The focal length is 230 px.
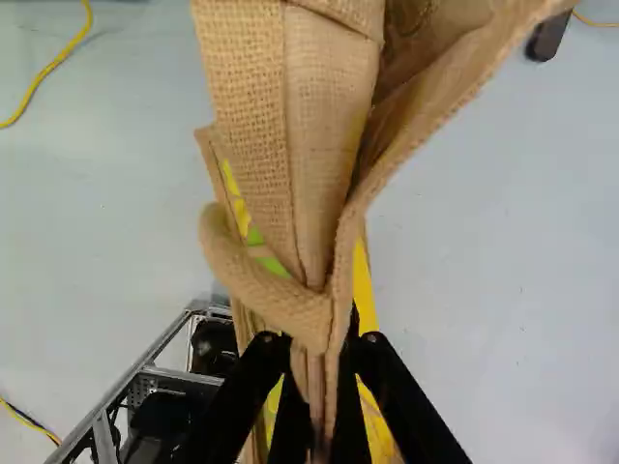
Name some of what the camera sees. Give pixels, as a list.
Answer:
- looped handle (260,289)

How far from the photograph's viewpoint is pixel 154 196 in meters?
0.662

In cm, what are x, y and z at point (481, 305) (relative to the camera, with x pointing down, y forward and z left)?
(21.8, 78.8, -55.8)

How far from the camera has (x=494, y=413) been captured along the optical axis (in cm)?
92.7

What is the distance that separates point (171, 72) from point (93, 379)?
42.18 inches

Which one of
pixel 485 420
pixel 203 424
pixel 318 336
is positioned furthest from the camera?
pixel 485 420

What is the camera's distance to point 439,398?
2.932 ft

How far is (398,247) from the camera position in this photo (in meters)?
0.726

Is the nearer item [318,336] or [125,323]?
[318,336]

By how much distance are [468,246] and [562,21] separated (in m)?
0.608

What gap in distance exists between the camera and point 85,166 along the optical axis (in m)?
0.631

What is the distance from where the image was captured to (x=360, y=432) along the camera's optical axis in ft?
0.280

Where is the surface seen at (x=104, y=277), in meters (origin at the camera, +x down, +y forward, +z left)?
(0.113, 0.723, 0.679)

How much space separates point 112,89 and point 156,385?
2.359 feet

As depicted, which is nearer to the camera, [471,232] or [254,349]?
[254,349]

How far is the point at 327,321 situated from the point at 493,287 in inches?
34.80

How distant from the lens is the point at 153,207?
670 mm

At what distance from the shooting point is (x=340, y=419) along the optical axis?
8.9cm
